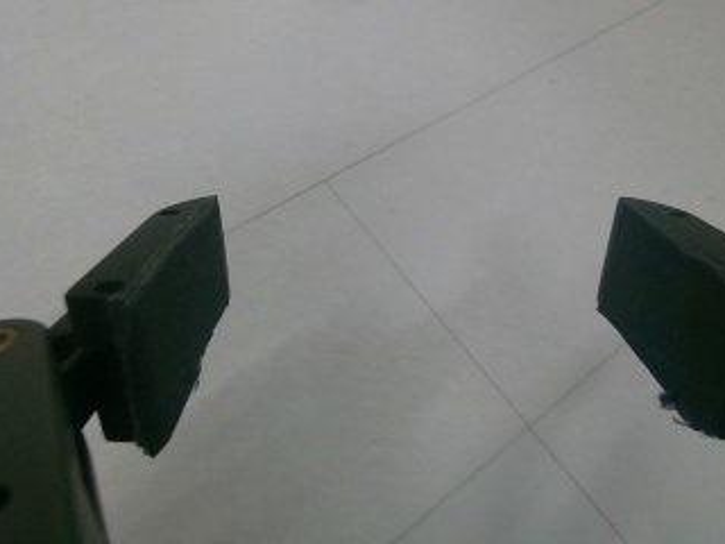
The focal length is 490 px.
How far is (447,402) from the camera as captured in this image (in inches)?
4.90

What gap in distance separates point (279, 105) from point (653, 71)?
0.141 metres

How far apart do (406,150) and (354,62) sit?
0.150 ft

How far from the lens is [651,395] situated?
0.126 meters

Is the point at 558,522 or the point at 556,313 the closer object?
the point at 558,522

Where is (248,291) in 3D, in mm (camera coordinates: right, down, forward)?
(-32, 5, 138)

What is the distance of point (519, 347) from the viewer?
0.431 feet

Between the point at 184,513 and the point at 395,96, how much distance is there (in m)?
0.142

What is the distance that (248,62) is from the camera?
0.593ft

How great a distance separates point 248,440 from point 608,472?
8.8 cm

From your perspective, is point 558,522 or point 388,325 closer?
point 558,522

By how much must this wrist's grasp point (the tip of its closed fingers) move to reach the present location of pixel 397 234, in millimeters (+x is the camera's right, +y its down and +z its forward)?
(1, -7, 40)

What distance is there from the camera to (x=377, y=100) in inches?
6.80

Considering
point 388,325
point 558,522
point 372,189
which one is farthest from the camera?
point 372,189

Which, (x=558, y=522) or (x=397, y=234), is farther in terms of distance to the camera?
(x=397, y=234)

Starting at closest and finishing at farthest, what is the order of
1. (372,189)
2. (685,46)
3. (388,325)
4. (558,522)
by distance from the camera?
(558,522)
(388,325)
(372,189)
(685,46)

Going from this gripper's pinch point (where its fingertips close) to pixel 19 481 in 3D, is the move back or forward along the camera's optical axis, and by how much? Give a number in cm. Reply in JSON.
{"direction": "back", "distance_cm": 5.8}

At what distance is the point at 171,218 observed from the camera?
9.2cm

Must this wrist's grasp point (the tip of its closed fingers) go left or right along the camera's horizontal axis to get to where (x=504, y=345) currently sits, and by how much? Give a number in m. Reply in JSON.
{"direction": "right", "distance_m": 0.029}

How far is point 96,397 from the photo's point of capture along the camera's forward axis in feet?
0.240

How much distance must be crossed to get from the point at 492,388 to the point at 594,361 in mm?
30

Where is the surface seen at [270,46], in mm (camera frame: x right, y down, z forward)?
(-34, -84, 185)

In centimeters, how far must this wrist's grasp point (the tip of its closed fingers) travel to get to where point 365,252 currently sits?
3.8

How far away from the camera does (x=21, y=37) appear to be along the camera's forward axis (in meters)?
0.185

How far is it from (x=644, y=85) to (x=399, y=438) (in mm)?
158

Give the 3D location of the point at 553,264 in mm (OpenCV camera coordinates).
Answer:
(57, -2, 143)

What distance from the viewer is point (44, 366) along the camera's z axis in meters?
0.064
